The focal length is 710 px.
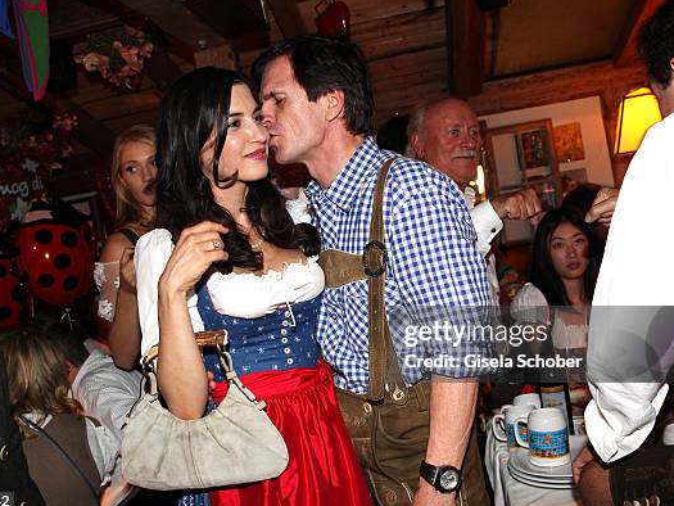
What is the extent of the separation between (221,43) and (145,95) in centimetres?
269

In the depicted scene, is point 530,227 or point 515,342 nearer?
point 515,342

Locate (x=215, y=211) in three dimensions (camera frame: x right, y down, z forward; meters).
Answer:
(-0.32, -0.11, 1.83)

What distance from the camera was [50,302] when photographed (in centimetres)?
461

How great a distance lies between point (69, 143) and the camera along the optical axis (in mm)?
5610

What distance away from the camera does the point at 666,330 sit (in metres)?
1.35

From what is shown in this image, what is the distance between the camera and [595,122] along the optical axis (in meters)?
6.75

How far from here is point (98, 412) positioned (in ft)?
9.90

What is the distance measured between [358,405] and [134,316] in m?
1.25

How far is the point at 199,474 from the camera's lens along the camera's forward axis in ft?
4.96

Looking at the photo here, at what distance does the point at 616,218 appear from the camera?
1371mm

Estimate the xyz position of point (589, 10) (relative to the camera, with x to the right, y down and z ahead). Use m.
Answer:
(1.95, -1.87, 5.52)

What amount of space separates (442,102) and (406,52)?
2.36 meters

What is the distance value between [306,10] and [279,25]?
27 cm

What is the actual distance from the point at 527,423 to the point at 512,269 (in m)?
4.02

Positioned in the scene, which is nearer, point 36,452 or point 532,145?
point 36,452

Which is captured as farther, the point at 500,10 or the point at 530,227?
the point at 530,227

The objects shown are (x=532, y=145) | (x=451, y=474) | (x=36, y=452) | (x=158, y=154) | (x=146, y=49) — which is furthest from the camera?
(x=532, y=145)

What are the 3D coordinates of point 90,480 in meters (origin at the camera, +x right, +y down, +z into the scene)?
(-0.93, 0.86, 2.63)

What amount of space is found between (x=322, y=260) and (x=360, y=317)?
22 centimetres

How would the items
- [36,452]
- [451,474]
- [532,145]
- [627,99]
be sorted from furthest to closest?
1. [532,145]
2. [627,99]
3. [36,452]
4. [451,474]

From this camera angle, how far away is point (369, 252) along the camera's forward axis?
1.67m

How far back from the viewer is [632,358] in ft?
4.56
